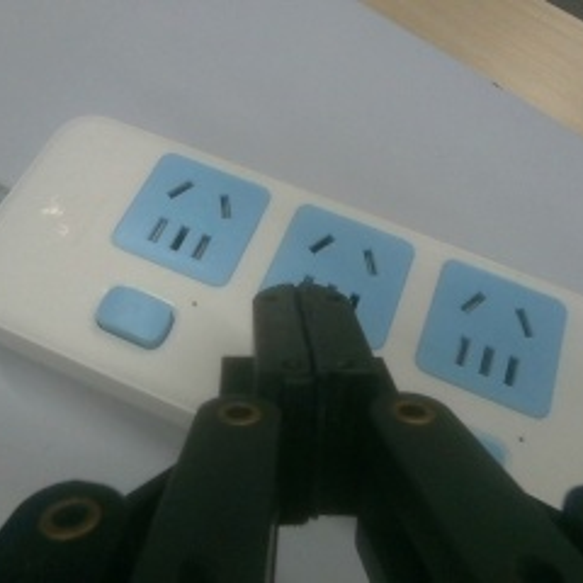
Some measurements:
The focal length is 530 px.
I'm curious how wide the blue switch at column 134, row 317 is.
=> 12 mm.
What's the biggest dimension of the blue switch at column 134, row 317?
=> 18 mm.
